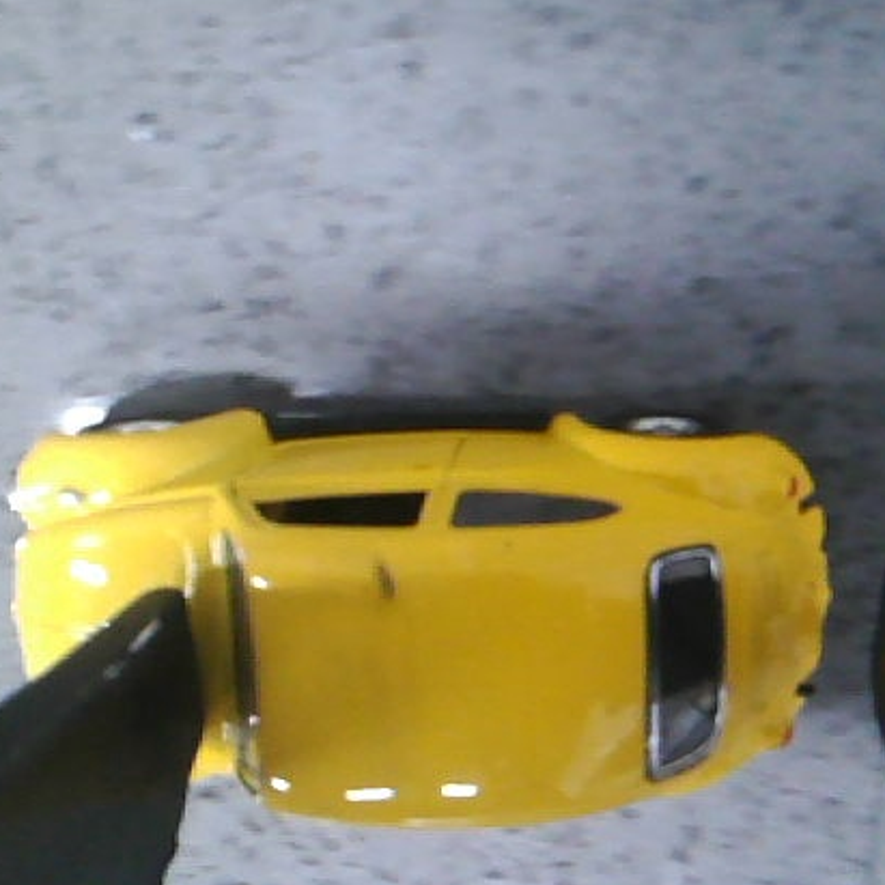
Q: Work out how long the yellow beetle is. [centimeters] Roughly is fine. Reply in plain English.
A: Roughly 9 cm at its longest.
Q: Say the depth of the yellow beetle. [centimeters] Roughly is fine. Reply in plain English.
A: The camera is 11 cm from the yellow beetle.
